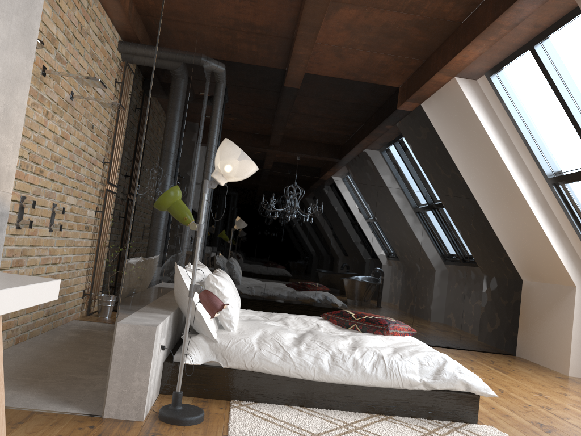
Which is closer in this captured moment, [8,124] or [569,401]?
[8,124]

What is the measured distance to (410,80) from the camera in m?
6.29

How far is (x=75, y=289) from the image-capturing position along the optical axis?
5219 millimetres

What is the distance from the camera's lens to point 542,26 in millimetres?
4354

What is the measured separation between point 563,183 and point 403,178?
1.96 m

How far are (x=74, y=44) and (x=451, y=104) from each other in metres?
4.18

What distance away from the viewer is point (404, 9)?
470cm

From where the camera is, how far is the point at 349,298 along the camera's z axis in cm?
653

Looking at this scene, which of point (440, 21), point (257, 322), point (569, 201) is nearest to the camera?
point (257, 322)

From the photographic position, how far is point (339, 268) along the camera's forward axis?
655 cm

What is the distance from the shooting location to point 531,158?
219 inches

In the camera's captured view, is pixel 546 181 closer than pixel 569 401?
No

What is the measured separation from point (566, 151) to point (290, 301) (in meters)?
3.56

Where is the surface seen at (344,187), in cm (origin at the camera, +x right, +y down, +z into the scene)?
(70, -40, 661)

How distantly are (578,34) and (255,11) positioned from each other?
2965 millimetres

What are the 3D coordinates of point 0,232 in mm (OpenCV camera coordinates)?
(-1488, 74, 2585)

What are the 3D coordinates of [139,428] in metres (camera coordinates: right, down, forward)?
(-0.76, 1.07, 2.55)

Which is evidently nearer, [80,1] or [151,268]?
[151,268]

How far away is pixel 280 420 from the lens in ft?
9.54

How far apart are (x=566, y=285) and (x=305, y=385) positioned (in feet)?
13.4

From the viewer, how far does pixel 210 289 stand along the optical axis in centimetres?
336

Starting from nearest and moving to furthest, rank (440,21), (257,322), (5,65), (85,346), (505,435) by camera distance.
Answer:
(5,65) → (505,435) → (257,322) → (85,346) → (440,21)

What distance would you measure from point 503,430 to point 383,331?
1.13 metres
